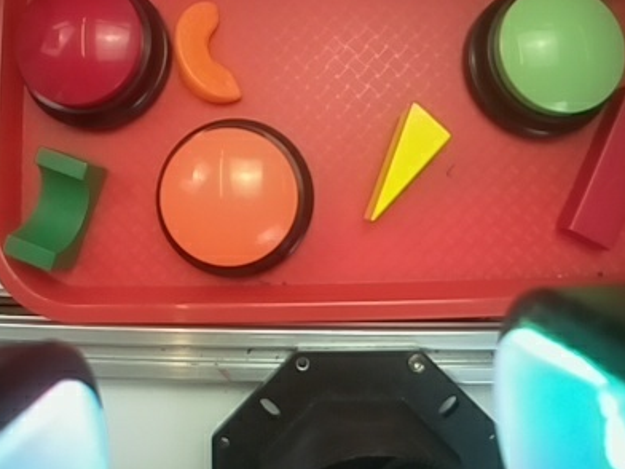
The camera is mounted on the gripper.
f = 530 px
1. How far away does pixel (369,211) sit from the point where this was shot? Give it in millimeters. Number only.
284
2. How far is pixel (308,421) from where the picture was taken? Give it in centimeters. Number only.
25.6
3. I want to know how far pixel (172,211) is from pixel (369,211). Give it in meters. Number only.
0.103
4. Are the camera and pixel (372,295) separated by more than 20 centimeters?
Yes.
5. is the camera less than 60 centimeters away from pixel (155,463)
Yes.
